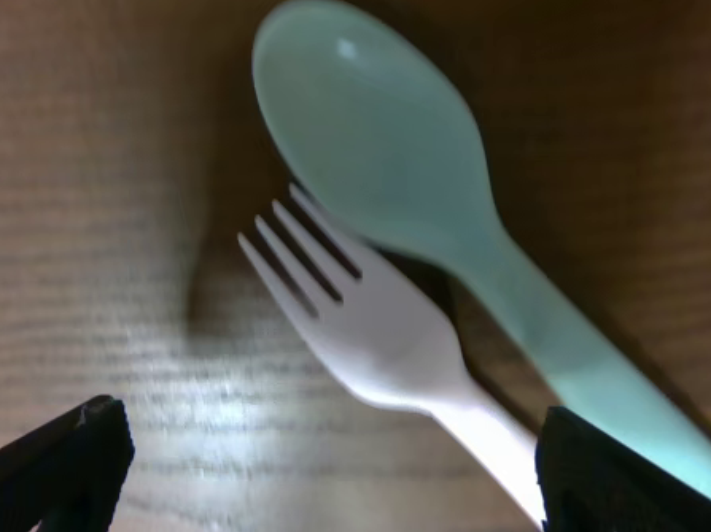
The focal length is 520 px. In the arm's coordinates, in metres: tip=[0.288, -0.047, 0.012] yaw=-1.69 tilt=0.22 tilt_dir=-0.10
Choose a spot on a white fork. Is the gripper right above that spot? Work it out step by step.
White fork: at (382, 339)
Where the gripper would land: (326, 383)
Gap right in the image ≈ 0.011 m
Gap up in the image ≈ 0.013 m
Image right, in the arm's axes = (cos(yaw), sin(yaw)) = (cos(-1.69), sin(-1.69)) = (-0.119, -0.993)
Image up, in the arm's axes = (-sin(yaw), cos(yaw)) = (0.993, -0.119)
Move = gap right * image right + gap up * image up = 0.011 * (-0.119, -0.993) + 0.013 * (0.993, -0.119) = (0.012, -0.012) m
Target = tip + move = (0.288, -0.047) + (0.012, -0.012) = (0.300, -0.059) m
Length of the move = sqrt(0.012^2 + (-0.012)^2) = 0.017 m
Lined up (within 0.02 m)? 0.017 < 0.02, so yes
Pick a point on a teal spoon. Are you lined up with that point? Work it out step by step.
Teal spoon: at (368, 116)
Where the gripper would land: (326, 383)
Gap right in the image ≈ 0.008 m
Gap up in the image ≈ 0.059 m
Image right, in the arm's axes = (cos(yaw), sin(yaw)) = (cos(-1.69), sin(-1.69)) = (-0.119, -0.993)
Image up, in the arm's axes = (-sin(yaw), cos(yaw)) = (0.993, -0.119)
Move = gap right * image right + gap up * image up = 0.008 * (-0.119, -0.993) + 0.059 * (0.993, -0.119) = (0.058, -0.015) m
Target = tip + move = (0.288, -0.047) + (0.058, -0.015) = (0.346, -0.062) m
Length of the move = sqrt(0.058^2 + (-0.015)^2) = 0.060 m
Lined up (within 0.02 m)? 0.060 >= 0.02, so no
